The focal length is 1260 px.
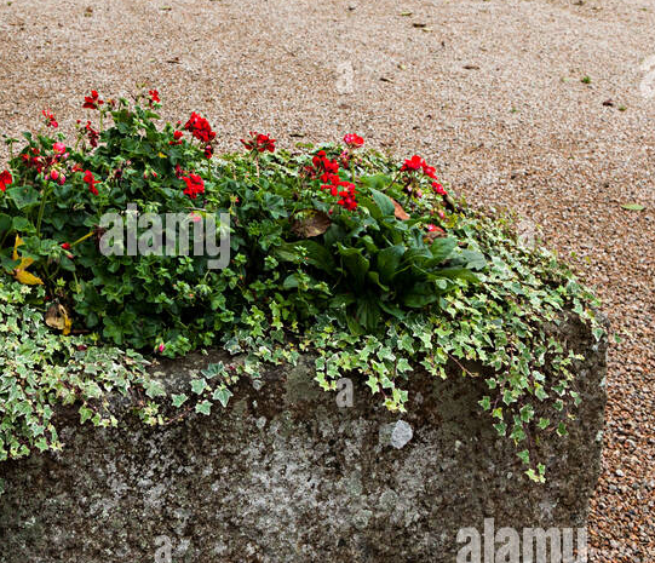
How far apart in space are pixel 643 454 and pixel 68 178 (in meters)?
2.18

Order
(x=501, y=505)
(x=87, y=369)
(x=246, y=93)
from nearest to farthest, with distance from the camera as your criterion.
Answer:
(x=87, y=369) → (x=501, y=505) → (x=246, y=93)

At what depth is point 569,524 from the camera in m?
3.62

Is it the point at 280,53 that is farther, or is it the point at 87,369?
the point at 280,53

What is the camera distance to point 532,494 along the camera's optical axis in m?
3.48

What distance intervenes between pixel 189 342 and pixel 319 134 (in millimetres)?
4132

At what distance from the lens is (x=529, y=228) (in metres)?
5.84

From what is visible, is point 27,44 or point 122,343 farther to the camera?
point 27,44

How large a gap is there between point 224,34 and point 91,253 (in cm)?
587

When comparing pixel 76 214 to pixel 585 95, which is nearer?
pixel 76 214

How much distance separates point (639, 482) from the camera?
4.21 m

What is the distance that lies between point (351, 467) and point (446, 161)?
3.78 metres

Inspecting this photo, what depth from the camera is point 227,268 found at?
3.16 m

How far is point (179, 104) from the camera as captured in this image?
733cm

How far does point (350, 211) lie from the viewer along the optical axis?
3291 millimetres

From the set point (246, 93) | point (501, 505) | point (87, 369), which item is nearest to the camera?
point (87, 369)

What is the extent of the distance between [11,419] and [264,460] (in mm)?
631

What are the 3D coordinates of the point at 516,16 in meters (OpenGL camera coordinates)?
(1.39, 1.98, -9.68)

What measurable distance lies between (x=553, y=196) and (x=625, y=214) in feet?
1.18

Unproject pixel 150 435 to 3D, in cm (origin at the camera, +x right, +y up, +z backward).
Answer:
(-41, -35, -286)

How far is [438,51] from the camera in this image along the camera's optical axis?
8699 mm

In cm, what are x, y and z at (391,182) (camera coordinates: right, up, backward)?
(17, 28, -358)

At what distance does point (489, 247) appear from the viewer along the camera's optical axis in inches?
146
